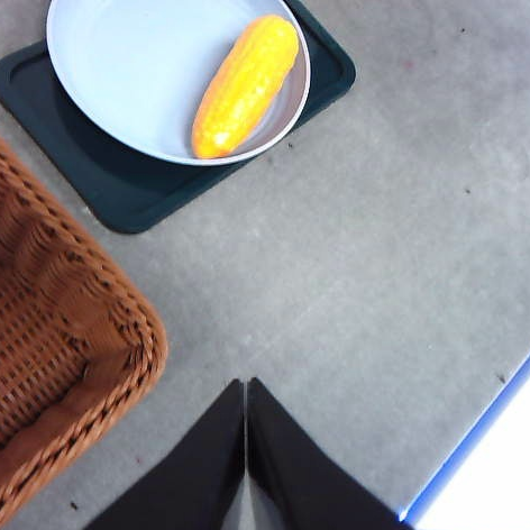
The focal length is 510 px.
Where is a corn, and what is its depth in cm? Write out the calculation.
Location: (244, 87)
Opposite edges: (217, 73), (268, 105)
Span in pixels = √((268 − 217)² + (105 − 73)²) = 60 px
Physical span ≈ 4.7 cm
Distance = focal length × physical span / span in pixels = 510 × 4.7 / 60 = 40.0 cm
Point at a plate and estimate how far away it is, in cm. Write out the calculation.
Location: (137, 64)
Opposite edges: (61, 82), (309, 82)
Span in pixels = 309 − 61 = 248 px
Physical span ≈ 19.2 cm
Distance = focal length × physical span / span in pixels = 510 × 19.2 / 248 = 39.5 cm
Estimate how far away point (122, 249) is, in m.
0.361
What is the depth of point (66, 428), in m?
0.259
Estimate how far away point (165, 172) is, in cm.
38.8
